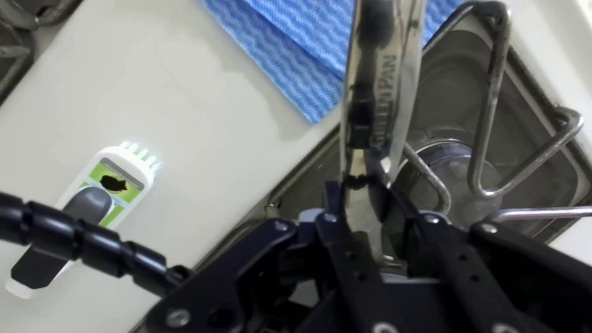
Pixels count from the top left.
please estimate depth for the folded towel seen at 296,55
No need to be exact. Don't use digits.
twenty-three centimetres
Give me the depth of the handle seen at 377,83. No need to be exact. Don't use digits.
fourteen centimetres
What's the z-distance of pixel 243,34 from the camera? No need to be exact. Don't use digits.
twenty-two centimetres
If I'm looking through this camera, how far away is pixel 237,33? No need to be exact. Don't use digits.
twenty-two centimetres
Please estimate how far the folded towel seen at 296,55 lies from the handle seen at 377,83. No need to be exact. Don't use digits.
ten centimetres
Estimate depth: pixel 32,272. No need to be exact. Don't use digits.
nineteen centimetres
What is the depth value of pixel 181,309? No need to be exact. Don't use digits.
eight centimetres
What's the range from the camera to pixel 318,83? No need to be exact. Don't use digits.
twenty-three centimetres
